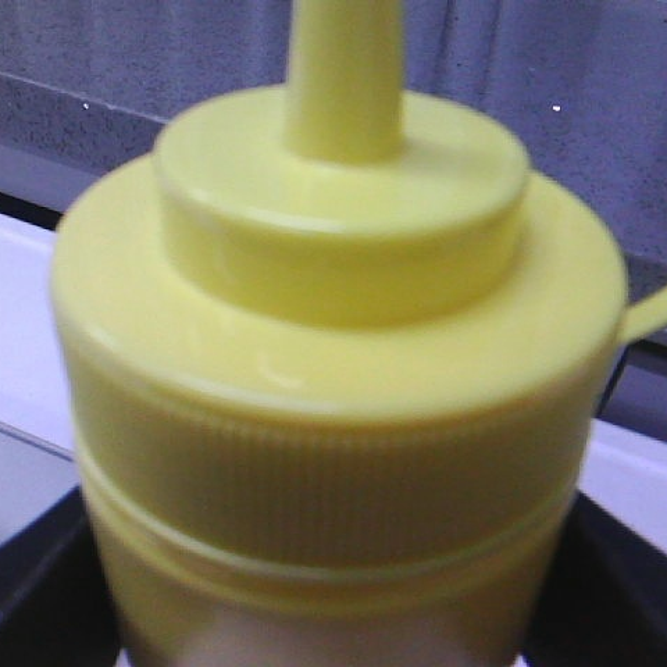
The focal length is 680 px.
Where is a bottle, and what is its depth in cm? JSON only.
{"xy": [343, 325], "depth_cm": 6.0}
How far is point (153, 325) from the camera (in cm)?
6.0
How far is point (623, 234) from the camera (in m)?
0.305
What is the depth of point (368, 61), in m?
0.063
